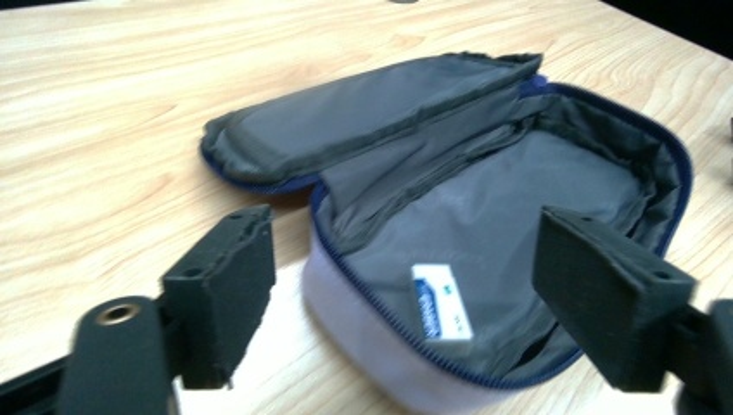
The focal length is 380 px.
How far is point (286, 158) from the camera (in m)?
0.169
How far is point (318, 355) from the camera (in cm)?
15.9
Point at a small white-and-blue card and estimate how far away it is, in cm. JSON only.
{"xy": [441, 303], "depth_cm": 17.0}
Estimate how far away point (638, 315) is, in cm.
6.5
